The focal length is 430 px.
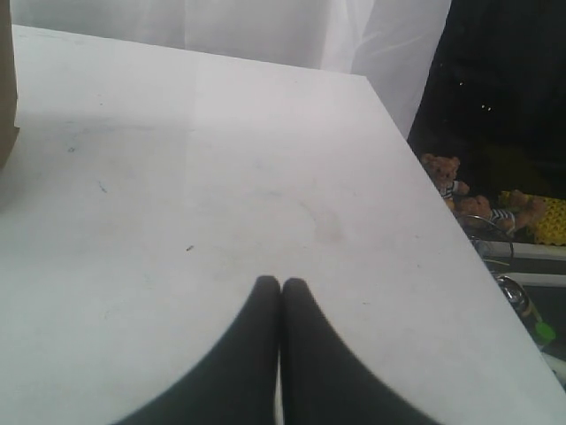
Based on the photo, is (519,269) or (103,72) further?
(519,269)

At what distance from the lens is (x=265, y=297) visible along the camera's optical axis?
0.102 m

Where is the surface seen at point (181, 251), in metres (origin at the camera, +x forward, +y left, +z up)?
(0.340, 0.079, -0.045)

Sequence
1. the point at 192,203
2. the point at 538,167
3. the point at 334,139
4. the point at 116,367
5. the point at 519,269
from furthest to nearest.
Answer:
1. the point at 538,167
2. the point at 519,269
3. the point at 334,139
4. the point at 192,203
5. the point at 116,367

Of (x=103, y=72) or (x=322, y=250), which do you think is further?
(x=103, y=72)

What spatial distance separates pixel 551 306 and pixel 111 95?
1.488m

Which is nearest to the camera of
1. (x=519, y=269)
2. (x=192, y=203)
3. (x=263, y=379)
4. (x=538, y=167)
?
(x=263, y=379)

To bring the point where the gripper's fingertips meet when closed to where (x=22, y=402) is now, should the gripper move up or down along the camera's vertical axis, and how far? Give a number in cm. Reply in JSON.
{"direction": "down", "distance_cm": 7.9}

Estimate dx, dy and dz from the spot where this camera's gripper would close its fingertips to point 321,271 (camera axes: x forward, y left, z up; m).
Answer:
(0.230, -0.032, -0.030)

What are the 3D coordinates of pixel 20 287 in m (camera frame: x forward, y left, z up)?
(0.289, 0.172, -0.061)

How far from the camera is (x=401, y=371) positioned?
0.290 meters

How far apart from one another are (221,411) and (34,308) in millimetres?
268

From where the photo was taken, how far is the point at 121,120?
483 millimetres

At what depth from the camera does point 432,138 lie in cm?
209.1

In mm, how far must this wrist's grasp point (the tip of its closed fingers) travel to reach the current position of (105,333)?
197

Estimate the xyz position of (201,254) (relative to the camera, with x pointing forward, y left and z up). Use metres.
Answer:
(0.342, 0.064, -0.047)

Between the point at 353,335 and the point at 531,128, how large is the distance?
101.92 inches

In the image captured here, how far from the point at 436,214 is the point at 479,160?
1.721 metres

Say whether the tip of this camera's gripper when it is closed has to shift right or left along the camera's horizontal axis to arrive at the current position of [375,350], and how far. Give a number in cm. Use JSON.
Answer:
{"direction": "right", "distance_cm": 6.4}

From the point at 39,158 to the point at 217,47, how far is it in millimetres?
456

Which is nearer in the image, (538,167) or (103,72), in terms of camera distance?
(103,72)

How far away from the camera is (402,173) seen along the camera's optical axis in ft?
1.639

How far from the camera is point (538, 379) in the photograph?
0.995ft

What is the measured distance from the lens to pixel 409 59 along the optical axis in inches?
31.22

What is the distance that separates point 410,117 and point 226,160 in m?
0.520

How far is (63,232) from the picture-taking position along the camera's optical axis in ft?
1.100

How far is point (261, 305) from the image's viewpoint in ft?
0.321
